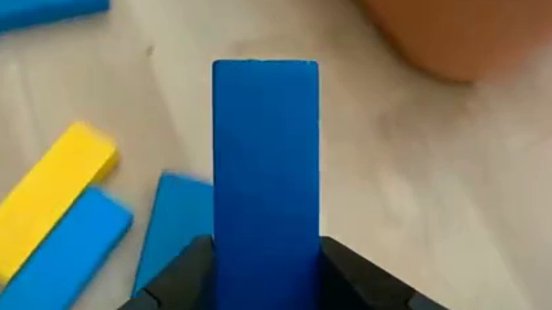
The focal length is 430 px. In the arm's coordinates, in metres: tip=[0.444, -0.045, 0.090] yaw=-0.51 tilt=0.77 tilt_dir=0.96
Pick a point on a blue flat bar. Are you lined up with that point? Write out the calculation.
Blue flat bar: at (265, 178)
Going straight down, the gripper lands at: (265, 251)
Gap right in the image ~ -0.002 m
Gap up in the image ~ 0.012 m
Image right, in the arm's axes = (cos(yaw), sin(yaw)) = (cos(-0.51), sin(-0.51)) = (0.873, -0.488)
Image up, in the arm's axes = (-sin(yaw), cos(yaw)) = (0.488, 0.873)
Move = gap right * image right + gap up * image up = -0.002 * (0.873, -0.488) + 0.012 * (0.488, 0.873) = (0.004, 0.011) m
New position = tip + move = (0.444, -0.045) + (0.004, 0.011) = (0.448, -0.034) m
Length of the move = sqrt(0.004**2 + 0.011**2) = 0.012 m
Lined up (within 0.02 m)? 0.012 < 0.02, so yes
